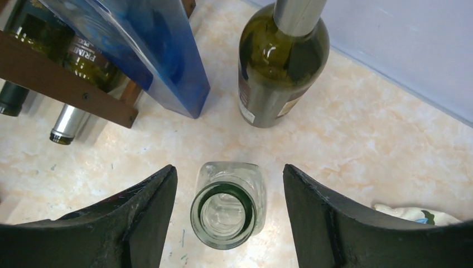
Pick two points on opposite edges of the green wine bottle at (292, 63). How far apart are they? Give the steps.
Physical size: about 6.9 cm
Opposite edges: (239, 63), (324, 63)
Size in the image = 324 - 239 = 85 px
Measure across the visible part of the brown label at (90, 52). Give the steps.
Physical size: about 5.5 cm
Opposite edges: (71, 43), (108, 61)
Size in the image = sqrt((108 - 71)^2 + (61 - 43)^2) = 41 px
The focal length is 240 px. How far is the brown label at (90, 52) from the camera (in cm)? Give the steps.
Distance from the camera = focal length * physical size / size in the image = 240 * 5.5 / 41 = 32.2 cm
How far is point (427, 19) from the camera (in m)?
0.28
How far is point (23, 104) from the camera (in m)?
0.36
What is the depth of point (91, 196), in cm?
35.9
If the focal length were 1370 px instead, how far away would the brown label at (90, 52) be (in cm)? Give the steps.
Distance from the camera = focal length * physical size / size in the image = 1370 * 5.5 / 41 = 183.8 cm
